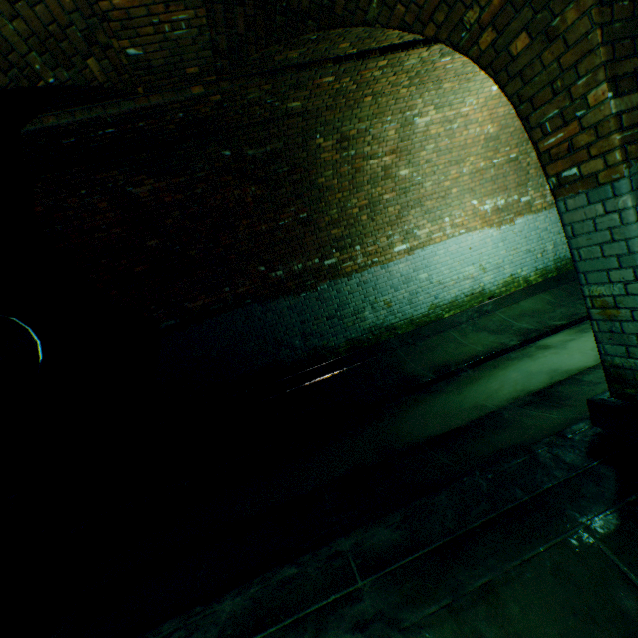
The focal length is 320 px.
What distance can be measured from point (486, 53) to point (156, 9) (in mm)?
2673

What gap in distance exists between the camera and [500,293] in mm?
7523

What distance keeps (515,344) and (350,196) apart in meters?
4.23

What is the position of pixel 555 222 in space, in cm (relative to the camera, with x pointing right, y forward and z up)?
(575, 774, 233)

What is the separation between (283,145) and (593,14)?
13.9 ft

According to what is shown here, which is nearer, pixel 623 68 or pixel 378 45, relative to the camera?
pixel 623 68

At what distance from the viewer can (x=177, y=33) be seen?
2.93 m

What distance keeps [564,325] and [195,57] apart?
7200 mm

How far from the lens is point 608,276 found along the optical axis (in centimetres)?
220

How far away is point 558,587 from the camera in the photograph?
5.24 feet

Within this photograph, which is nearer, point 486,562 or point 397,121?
point 486,562

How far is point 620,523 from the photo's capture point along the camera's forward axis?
1.76 m

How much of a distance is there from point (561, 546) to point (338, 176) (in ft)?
19.5

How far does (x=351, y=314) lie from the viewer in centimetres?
683

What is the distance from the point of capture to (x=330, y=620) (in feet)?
5.78

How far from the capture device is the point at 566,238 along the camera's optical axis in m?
2.38

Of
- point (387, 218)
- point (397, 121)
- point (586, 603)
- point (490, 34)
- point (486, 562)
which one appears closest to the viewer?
point (586, 603)

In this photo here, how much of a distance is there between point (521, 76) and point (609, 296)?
1643mm

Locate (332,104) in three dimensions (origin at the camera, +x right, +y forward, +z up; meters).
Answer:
(0.20, 4.70, 3.16)

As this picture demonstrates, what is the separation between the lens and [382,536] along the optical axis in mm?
2197

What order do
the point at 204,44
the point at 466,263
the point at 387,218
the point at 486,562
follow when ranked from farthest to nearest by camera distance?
the point at 466,263 > the point at 387,218 > the point at 204,44 > the point at 486,562

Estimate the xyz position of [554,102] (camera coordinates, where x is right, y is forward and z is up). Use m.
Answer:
(1.55, 2.09, 1.42)

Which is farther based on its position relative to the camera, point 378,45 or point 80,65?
point 378,45
